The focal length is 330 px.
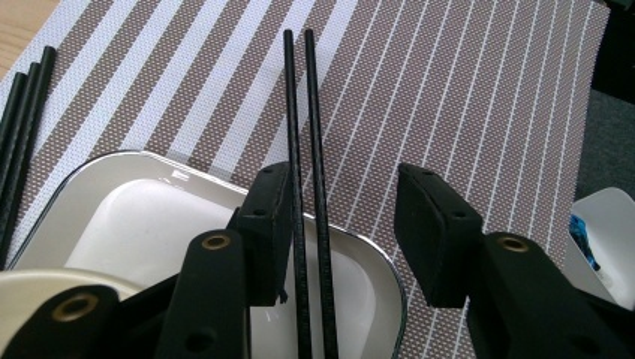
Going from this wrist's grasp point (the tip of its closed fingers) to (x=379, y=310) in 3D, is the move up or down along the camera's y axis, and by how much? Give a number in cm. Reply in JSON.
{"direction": "down", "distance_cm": 5.1}

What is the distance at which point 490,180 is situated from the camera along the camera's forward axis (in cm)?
16.6

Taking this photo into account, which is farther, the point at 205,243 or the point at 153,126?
the point at 153,126

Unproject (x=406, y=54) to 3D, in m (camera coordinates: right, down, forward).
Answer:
(0.050, -0.070, 0.181)

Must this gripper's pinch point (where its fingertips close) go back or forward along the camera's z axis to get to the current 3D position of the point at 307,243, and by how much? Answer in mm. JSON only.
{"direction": "forward", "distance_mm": 37}

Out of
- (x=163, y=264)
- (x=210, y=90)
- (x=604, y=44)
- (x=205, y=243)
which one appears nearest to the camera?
(x=205, y=243)

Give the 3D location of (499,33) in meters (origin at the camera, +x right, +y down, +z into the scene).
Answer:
(0.106, -0.085, 0.188)

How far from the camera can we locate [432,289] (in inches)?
3.07

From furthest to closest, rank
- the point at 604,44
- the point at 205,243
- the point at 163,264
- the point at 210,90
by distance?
1. the point at 604,44
2. the point at 210,90
3. the point at 163,264
4. the point at 205,243

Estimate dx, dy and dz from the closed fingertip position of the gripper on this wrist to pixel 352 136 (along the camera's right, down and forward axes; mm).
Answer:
(10, -28, 54)

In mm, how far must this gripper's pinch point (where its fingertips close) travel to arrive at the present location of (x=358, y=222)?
47

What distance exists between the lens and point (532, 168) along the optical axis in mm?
172

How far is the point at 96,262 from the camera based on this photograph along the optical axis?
143 mm

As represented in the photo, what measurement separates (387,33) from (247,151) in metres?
0.103

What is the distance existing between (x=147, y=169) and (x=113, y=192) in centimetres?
2.1

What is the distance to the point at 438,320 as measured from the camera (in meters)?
0.147

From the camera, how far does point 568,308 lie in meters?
0.052

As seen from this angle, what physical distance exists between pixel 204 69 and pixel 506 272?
16.4 cm

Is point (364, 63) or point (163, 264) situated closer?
point (163, 264)

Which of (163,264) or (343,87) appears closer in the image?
(163,264)

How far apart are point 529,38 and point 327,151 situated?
0.461 ft

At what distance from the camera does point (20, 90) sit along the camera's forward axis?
0.158 meters

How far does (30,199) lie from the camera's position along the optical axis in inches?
5.91

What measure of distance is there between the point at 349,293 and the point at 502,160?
0.345 ft

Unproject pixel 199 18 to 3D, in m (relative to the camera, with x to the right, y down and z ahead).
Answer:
(-0.065, -0.089, 0.179)

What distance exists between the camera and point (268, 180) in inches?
3.62

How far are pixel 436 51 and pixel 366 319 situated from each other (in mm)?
147
